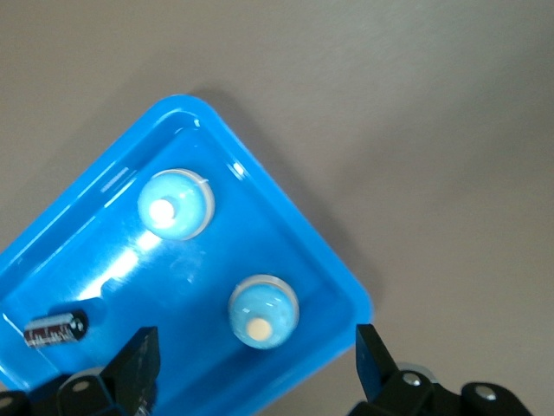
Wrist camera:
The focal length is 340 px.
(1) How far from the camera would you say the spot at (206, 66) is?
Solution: 28.7 centimeters
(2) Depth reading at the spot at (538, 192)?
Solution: 28.9 centimeters
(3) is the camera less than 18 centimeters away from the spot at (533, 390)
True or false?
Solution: false
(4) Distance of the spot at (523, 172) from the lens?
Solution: 28.7 centimeters
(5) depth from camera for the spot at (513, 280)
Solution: 30.4 centimeters
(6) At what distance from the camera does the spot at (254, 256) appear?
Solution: 31.2 centimeters
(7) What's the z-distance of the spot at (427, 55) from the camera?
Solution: 27.5 centimeters
